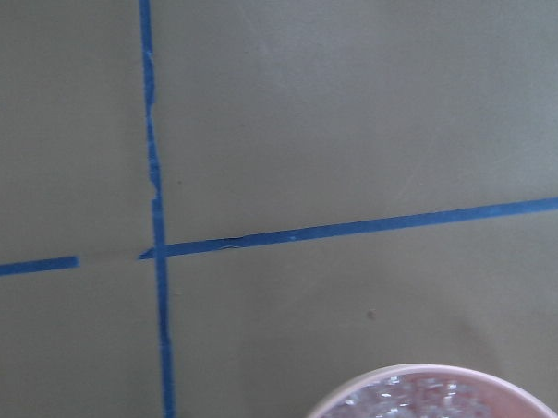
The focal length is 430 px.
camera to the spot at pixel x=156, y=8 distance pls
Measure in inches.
15.4 in
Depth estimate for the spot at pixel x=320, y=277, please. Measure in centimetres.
35.9 cm
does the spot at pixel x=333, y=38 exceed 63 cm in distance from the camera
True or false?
False
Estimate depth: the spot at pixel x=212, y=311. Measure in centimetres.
35.9 cm
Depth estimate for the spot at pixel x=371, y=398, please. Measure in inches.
11.9 in
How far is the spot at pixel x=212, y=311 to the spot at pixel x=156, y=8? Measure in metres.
0.279 m
